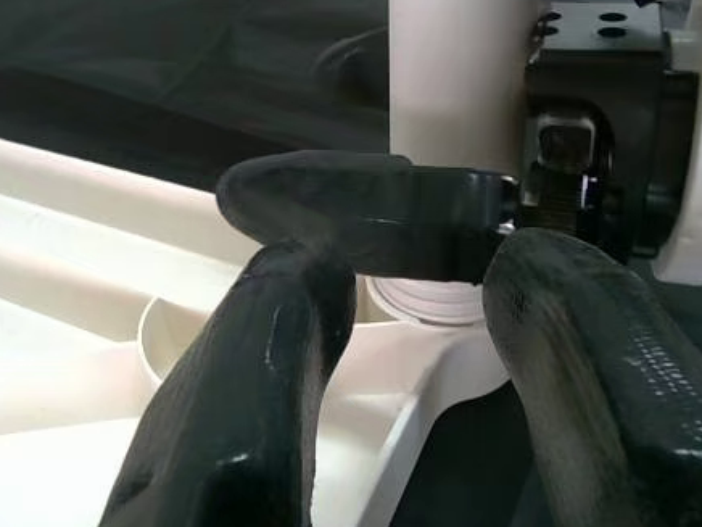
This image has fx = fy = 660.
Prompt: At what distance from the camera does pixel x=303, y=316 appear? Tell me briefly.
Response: Pixel x=303, y=316 has a depth from the camera of 7.5 cm.

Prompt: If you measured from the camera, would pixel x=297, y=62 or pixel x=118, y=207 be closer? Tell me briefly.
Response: Looking at pixel x=297, y=62 and pixel x=118, y=207, what sits nearer the lens is pixel x=118, y=207.

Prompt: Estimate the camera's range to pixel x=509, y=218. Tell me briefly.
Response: Along the camera's viewing axis, pixel x=509, y=218 is 13.9 cm out.

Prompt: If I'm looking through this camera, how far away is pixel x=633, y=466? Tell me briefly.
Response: Measured from the camera, pixel x=633, y=466 is 5.8 cm away.

